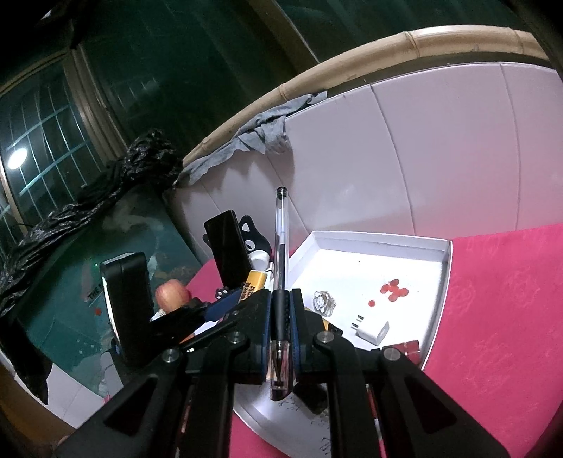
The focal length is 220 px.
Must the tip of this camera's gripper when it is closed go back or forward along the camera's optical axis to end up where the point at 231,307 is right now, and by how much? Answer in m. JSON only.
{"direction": "forward", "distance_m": 0.091}

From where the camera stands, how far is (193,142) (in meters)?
0.569

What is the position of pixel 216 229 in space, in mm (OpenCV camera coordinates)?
(-119, -15, 404)

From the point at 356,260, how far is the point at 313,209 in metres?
0.114

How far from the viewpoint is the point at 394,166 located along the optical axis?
253mm

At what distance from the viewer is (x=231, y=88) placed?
41.5cm

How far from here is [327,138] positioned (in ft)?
0.901

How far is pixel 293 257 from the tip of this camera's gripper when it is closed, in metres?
0.243

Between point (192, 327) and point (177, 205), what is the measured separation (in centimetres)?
45.7

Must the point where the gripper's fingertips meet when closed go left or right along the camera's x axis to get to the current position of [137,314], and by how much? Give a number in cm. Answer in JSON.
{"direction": "left", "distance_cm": 8.0}

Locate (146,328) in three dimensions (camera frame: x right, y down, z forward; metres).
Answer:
(-0.075, 0.051, 0.098)

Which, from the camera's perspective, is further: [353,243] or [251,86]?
[251,86]

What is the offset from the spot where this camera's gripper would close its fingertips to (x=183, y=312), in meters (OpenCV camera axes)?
(-0.104, 0.044, 0.077)

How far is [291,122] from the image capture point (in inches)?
11.11

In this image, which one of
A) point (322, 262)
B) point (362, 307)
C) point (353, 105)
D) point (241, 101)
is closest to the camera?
point (353, 105)

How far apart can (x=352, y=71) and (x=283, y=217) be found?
0.796 ft

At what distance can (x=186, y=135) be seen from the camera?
57.3cm

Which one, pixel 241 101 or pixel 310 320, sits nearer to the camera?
pixel 310 320

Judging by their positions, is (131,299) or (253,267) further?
(253,267)

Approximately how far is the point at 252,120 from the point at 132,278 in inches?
11.89

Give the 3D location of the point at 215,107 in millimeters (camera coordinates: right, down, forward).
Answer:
(-165, -335, 472)

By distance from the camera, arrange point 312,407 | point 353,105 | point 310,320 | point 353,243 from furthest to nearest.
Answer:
point 353,243 > point 353,105 > point 312,407 > point 310,320

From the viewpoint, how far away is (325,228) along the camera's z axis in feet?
1.250

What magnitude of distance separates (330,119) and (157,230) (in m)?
0.491

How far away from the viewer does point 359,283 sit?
0.302 metres

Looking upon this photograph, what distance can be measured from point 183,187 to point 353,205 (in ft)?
1.304

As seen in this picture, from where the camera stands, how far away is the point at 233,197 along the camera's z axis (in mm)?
438
